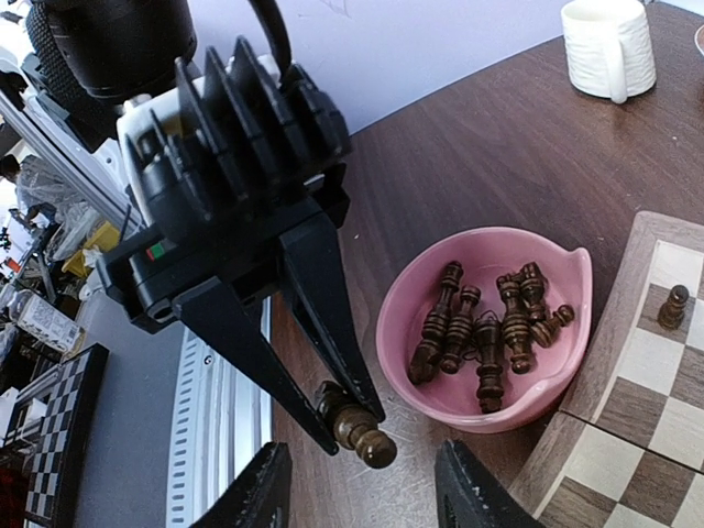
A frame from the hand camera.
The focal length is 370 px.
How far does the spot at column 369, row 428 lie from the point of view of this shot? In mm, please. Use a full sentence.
The spot at column 369, row 428 sits 116 millimeters from the camera.
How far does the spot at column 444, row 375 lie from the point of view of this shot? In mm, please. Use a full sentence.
The spot at column 444, row 375 sits 217 millimeters from the camera.
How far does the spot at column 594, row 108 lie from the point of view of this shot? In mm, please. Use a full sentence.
The spot at column 594, row 108 sits 303 millimeters from the camera.
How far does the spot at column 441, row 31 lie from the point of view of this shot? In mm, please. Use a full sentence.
The spot at column 441, row 31 sits 449 millimeters from the camera.
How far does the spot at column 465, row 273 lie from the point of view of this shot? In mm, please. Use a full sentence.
The spot at column 465, row 273 sits 251 millimeters from the camera.
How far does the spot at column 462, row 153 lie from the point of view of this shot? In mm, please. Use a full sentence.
The spot at column 462, row 153 sits 355 millimeters from the camera.
